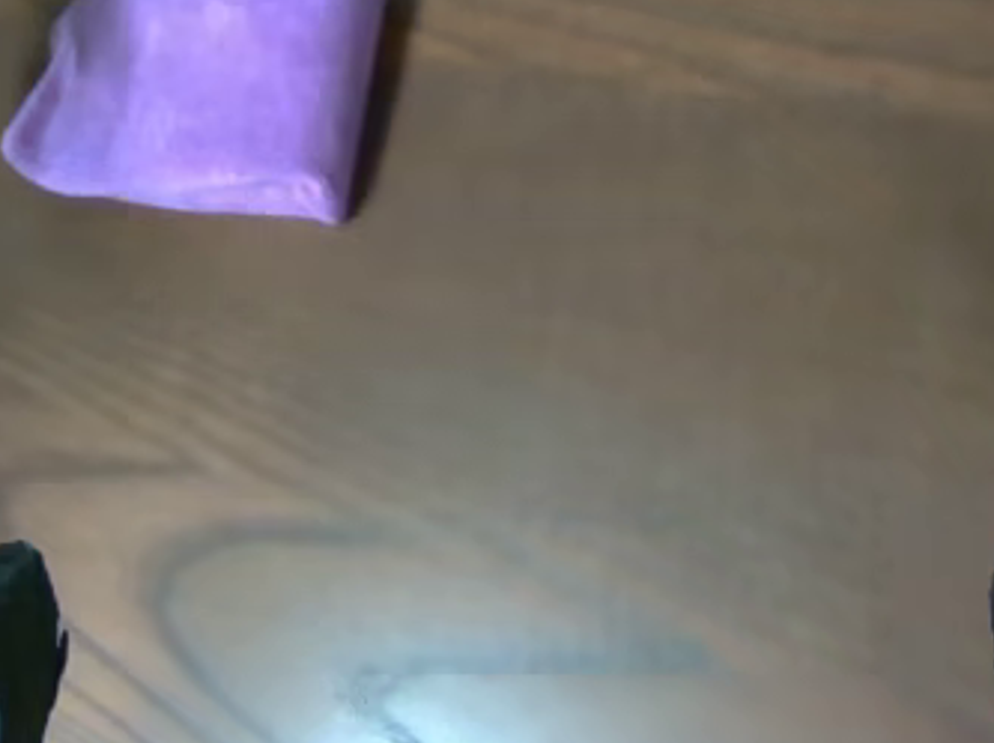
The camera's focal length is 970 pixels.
What lateral correction lines the TCP up with the cloth at pixel (195,105) (inches)? Leave out the unit. Count right as positive.
-4.8
Would the hand remain short of the cloth at pixel (195,105) following a 9.2 inches forward move along its axis? Answer yes or no.
Yes
